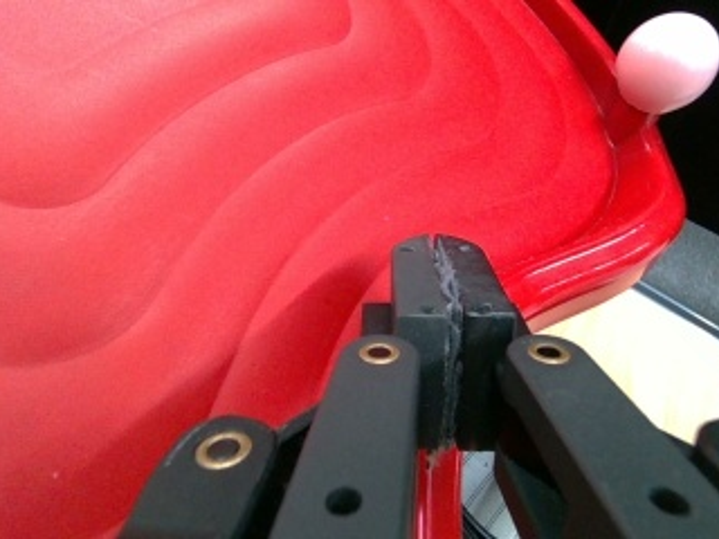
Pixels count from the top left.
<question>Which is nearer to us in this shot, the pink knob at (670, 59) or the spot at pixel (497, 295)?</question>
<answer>spot at pixel (497, 295)</answer>
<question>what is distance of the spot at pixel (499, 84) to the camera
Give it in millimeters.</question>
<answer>190</answer>
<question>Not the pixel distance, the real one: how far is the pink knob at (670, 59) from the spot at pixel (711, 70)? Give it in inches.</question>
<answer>0.6</answer>
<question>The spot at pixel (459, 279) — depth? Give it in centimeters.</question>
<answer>9.0</answer>
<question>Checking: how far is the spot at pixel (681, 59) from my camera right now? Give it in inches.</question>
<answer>6.0</answer>
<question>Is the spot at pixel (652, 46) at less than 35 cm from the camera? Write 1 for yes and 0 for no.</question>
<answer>1</answer>
